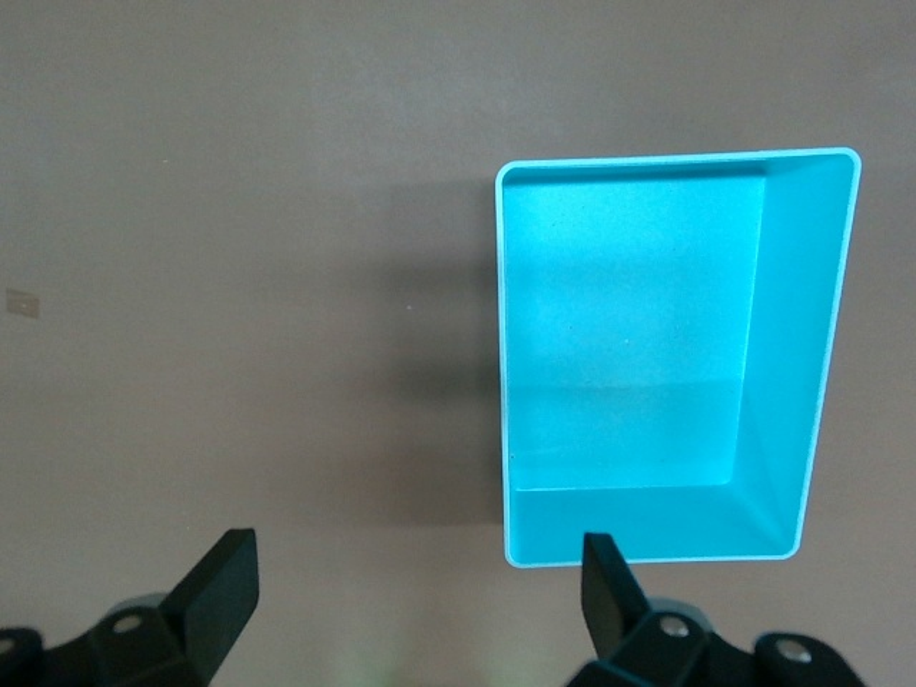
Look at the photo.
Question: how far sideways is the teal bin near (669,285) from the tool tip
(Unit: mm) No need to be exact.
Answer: Probably 196 millimetres to the right.

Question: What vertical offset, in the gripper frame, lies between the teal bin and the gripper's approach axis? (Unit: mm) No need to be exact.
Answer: 75 millimetres up in the wrist view.

